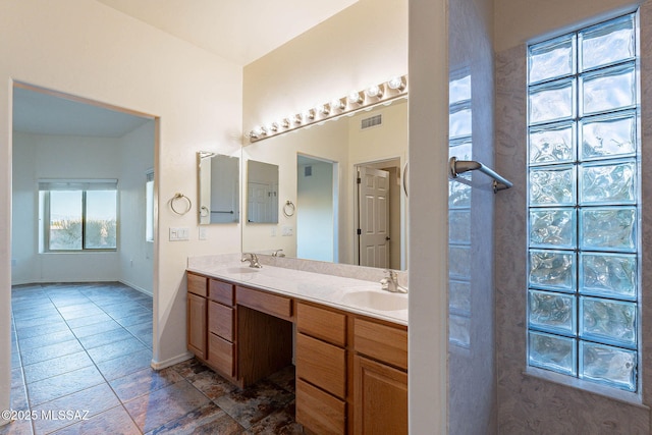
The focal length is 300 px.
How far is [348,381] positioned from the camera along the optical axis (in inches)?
56.5

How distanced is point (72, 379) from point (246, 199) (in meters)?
1.90

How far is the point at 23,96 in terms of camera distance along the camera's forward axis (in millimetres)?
3592

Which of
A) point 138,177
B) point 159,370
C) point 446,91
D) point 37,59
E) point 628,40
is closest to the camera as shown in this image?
point 446,91

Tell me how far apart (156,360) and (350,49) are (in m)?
2.83

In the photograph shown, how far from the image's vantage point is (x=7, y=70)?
1.74 metres

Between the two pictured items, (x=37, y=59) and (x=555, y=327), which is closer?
(x=555, y=327)

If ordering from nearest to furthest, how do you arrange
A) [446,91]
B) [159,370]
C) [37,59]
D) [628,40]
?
[446,91] < [628,40] < [37,59] < [159,370]

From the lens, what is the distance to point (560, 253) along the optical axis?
1.27 meters

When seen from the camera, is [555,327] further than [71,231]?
No

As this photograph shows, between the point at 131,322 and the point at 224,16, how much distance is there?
10.9 ft

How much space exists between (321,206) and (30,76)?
78.5 inches

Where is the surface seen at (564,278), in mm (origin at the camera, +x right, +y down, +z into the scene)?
(1012, 259, 1259)

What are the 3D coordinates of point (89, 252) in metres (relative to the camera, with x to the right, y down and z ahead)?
(-4.39, 0.64, 5.50)

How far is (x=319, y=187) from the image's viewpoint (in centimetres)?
232

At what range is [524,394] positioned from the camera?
1.30 m

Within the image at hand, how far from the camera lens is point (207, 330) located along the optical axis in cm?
235

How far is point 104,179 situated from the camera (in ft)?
17.9

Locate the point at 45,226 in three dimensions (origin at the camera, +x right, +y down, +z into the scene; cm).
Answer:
(-512, 17, 541)

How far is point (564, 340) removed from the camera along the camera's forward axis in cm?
125

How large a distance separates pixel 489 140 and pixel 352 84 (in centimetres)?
114

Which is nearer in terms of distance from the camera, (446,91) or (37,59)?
(446,91)

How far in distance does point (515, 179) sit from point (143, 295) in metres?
5.05
